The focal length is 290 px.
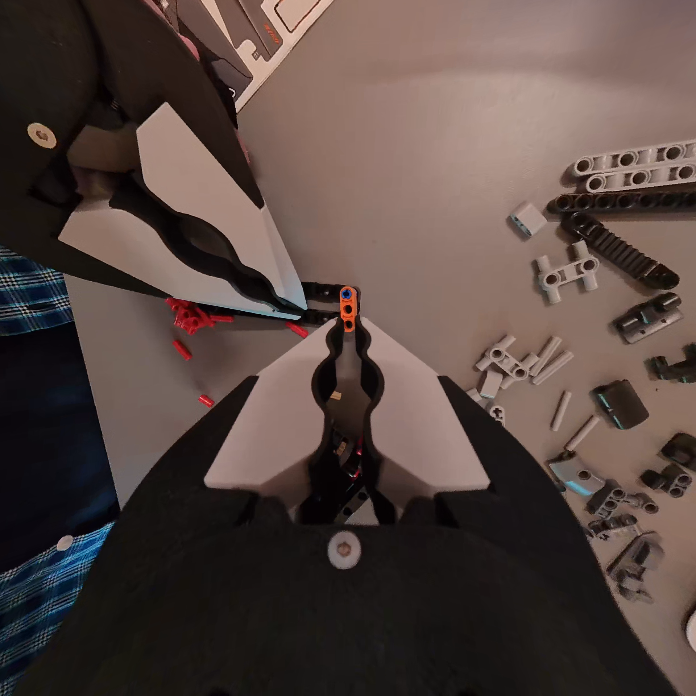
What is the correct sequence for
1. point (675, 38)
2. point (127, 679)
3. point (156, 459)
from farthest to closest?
point (156, 459), point (675, 38), point (127, 679)

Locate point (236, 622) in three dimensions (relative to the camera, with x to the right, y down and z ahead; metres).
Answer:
(-0.016, 0.039, 0.042)

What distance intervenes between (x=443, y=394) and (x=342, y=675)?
0.065 m

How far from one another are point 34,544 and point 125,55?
29.9 cm

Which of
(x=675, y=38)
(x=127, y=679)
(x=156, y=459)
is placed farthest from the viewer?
(x=156, y=459)

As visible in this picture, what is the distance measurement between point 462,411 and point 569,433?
12.9 cm

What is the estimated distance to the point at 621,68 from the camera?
0.124m

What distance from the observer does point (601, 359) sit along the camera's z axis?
0.153 metres

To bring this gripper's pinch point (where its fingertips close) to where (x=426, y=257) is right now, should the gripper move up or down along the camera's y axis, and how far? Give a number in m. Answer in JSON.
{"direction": "up", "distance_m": 0.035}

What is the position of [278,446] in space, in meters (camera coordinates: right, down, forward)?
(-0.017, 0.024, 0.072)

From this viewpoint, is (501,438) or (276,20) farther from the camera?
(276,20)

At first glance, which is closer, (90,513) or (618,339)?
(618,339)

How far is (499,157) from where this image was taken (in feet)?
0.461

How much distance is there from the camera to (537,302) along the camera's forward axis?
0.153 meters

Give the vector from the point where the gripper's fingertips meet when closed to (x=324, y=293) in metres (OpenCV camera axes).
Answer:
(-0.014, -0.017, 0.018)

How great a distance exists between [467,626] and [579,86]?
19.6 centimetres

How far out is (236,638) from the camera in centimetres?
4.0

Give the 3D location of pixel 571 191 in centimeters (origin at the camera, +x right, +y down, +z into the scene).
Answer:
(10.5, -7.4, 13.8)

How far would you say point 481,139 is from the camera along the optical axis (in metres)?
0.140

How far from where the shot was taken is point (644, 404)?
6.05 inches

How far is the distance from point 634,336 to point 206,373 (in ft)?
0.829

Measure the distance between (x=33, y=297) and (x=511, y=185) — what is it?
1.041 feet

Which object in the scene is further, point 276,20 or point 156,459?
point 156,459

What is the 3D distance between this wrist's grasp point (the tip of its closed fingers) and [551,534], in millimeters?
116

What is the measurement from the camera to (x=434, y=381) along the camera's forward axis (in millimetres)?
93

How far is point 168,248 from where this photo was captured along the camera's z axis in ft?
0.383

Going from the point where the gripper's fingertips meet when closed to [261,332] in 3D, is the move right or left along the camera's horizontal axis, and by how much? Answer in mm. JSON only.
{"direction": "left", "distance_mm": 57}
